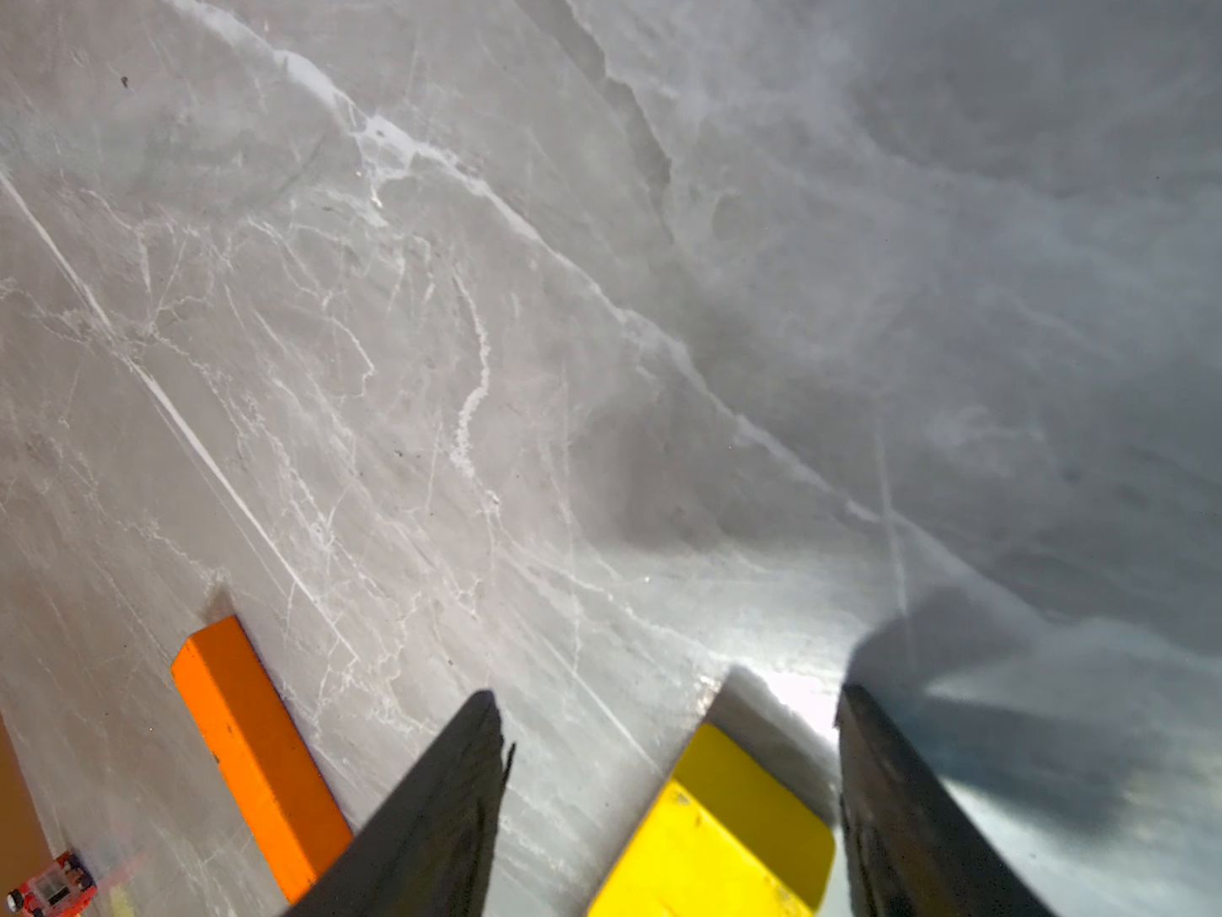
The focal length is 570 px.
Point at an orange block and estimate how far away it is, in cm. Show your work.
Position in the image: (275, 781)
Edges: (224, 778), (300, 738)
Size in the image = √((300 − 224)² + (778 − 738)²) = 86 px
Actual size ≈ 2.9 cm
Distance from the camera = focal length × actual size ÷ size in the image = 570 × 2.9 ÷ 86 = 19.2 cm
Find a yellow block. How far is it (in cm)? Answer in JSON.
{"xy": [729, 851], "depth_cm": 9.4}
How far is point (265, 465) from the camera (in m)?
0.17
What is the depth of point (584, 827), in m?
0.14
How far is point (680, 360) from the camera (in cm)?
9.9
